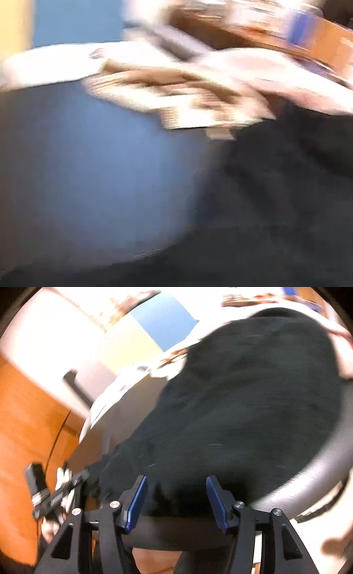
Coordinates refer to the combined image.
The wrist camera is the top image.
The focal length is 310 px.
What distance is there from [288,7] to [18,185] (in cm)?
158.5

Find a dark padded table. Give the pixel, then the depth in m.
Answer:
(56,173), 0.273 m

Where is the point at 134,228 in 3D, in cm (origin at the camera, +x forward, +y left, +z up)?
(23.9, 3.4, -6.8)

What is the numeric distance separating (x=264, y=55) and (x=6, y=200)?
461 millimetres

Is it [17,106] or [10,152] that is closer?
[10,152]

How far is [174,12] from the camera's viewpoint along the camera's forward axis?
4.589 ft

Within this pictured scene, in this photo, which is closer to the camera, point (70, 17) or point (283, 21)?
point (70, 17)

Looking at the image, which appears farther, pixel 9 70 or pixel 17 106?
pixel 9 70

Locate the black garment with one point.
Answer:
[299,213]

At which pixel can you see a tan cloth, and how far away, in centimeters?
[175, 93], 45.4 centimeters

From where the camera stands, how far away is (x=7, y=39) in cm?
77.8

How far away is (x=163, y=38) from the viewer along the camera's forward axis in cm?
93.4

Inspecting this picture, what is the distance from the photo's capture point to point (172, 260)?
0.217m

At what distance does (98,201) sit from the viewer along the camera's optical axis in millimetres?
256

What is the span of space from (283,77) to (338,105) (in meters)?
0.100

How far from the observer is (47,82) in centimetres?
43.3

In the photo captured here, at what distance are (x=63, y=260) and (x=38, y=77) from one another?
22.87 inches

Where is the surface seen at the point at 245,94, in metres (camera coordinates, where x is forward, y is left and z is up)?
(0.455, -0.104, 0.078)

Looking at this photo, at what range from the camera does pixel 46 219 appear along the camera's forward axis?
0.738 ft

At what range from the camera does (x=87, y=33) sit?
94.1 cm
